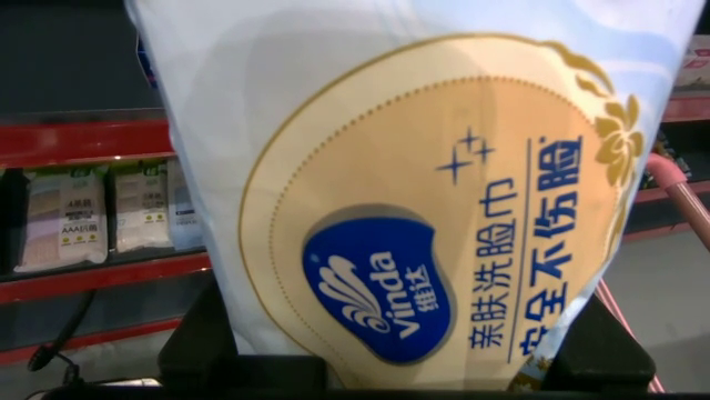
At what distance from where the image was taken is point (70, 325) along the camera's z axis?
902 millimetres

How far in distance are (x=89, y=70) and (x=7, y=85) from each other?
64mm

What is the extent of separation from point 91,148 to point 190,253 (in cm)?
39.1

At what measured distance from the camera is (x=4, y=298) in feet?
2.022

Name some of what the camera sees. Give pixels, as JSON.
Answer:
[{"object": "gold-rimmed label", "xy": [422, 201]}]

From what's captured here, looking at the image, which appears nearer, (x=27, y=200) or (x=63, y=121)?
(x=63, y=121)

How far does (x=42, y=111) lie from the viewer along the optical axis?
0.315 m

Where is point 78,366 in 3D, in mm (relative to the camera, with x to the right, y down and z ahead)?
(-694, 415, 896)

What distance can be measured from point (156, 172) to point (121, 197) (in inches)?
3.08

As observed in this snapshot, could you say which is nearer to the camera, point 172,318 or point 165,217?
point 165,217

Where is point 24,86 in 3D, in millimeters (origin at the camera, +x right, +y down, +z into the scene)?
(-298, -105, 321)

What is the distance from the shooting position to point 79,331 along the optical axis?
91.6cm

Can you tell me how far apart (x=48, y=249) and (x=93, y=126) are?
1.457 ft

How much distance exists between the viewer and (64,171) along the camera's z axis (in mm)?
678

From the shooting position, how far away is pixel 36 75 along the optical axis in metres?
0.329

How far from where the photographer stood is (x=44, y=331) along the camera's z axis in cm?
90.0

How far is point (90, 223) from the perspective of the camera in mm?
650

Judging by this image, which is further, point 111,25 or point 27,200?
point 27,200
